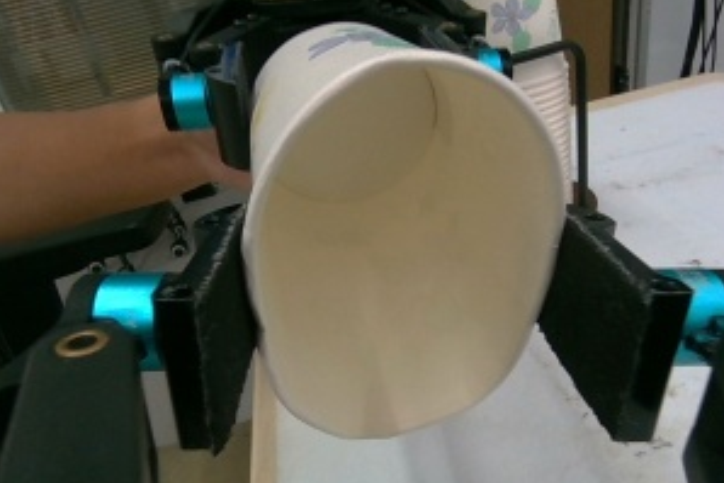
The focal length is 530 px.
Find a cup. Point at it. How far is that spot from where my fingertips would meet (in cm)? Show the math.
Where the fingertips would meet: at (398, 302), depth: about 11.2 cm
Cup: at (404, 212), depth: about 15.7 cm
Ahead = object depth - fingertip depth = 15.7 - 11.2 = 4.5 cm
Right of the fingertips: about 0.5 cm
Down from the fingertips: about -2.4 cm
Total distance = sqrt(ahead^2 + right^2 + down^2) = sqrt(4.5^2 + 0.5^2 + (-2.4)^2) = 5.1 cm
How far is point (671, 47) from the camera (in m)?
2.048
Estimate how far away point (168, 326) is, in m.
0.078
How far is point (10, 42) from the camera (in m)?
2.312
